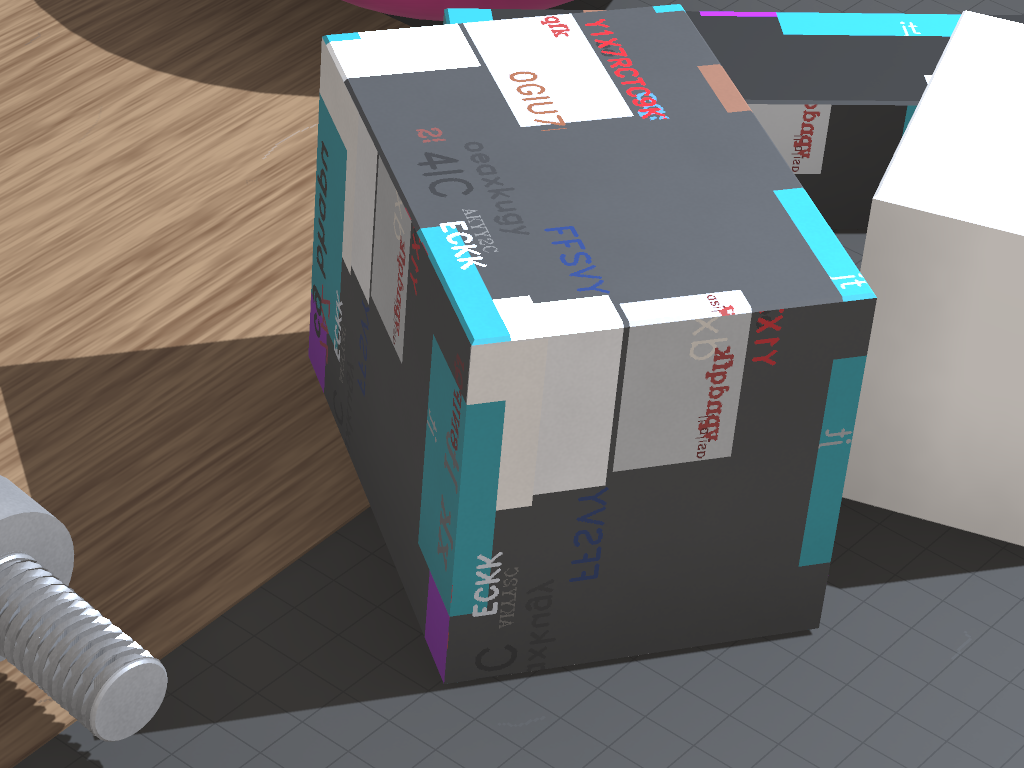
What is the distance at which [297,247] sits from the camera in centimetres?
77.9

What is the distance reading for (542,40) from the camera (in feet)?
2.27

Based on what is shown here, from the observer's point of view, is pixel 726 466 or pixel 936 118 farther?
pixel 936 118

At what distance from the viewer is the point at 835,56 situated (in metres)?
0.80

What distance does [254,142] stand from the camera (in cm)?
81.8

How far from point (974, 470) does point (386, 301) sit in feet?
0.47

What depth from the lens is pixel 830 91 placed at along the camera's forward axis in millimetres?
784

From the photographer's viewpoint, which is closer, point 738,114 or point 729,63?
point 738,114

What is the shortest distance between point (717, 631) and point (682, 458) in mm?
52

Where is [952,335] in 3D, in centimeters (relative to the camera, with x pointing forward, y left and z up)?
(67.9, -9.7, 1.1)

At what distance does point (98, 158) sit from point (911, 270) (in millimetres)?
239

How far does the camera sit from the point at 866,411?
0.70 metres

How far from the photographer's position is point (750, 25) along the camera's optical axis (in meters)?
0.81

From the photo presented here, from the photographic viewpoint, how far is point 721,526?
64.7 cm

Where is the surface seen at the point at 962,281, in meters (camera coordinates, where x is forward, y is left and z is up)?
(0.671, -0.098, 0.022)

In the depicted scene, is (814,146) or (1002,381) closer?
(1002,381)

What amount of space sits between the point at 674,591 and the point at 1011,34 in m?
0.17
